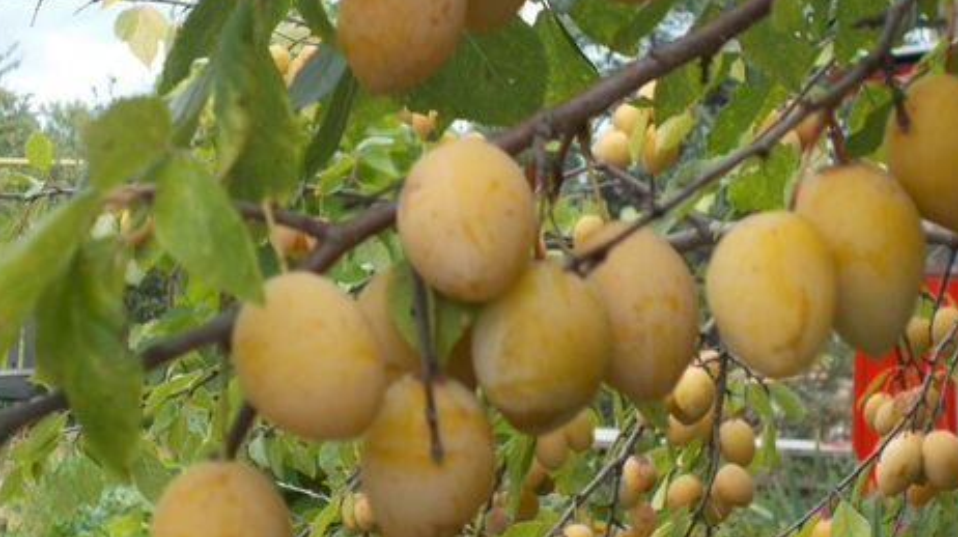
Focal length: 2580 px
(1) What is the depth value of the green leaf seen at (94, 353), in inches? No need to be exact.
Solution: about 21 inches
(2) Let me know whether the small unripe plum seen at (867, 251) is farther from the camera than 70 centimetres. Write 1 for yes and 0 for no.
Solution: 0
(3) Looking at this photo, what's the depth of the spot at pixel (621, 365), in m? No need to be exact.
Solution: about 0.57 metres
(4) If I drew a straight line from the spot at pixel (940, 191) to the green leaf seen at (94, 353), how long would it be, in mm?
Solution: about 192 millimetres
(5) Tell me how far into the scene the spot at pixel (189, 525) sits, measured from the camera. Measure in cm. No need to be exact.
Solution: about 54 centimetres
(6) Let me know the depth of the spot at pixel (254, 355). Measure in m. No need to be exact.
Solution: about 0.53 metres
